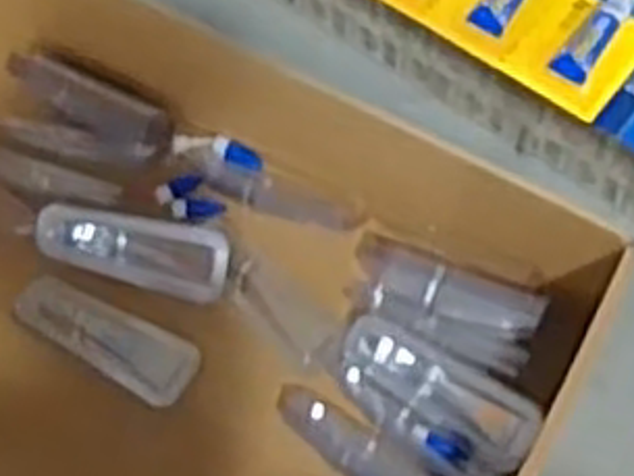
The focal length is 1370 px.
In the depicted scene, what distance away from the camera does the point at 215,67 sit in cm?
80.1

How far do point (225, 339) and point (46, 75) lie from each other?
19.5 cm

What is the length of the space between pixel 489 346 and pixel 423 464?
7.9cm

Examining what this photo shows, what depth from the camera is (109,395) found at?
738 mm

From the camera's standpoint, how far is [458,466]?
69.7 cm

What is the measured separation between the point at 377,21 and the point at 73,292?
23.6 cm

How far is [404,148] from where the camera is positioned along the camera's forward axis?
760 millimetres

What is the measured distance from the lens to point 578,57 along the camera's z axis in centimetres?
68.4

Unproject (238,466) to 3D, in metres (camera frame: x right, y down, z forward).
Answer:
(-0.041, 0.119, 0.716)

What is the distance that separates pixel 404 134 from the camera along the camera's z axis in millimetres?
760

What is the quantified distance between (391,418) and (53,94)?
0.275 meters

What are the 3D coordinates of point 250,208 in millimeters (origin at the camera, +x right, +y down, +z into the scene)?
(-38, -17, 775)

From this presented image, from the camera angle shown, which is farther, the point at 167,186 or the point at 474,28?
the point at 167,186

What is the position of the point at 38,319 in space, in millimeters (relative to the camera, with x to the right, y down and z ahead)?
(-153, 44, 752)

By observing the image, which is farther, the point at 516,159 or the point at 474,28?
the point at 516,159

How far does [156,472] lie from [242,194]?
164mm

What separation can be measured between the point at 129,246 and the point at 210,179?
0.062m

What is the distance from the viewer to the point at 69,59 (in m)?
0.811

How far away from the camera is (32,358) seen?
2.447ft

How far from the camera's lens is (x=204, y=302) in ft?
2.460
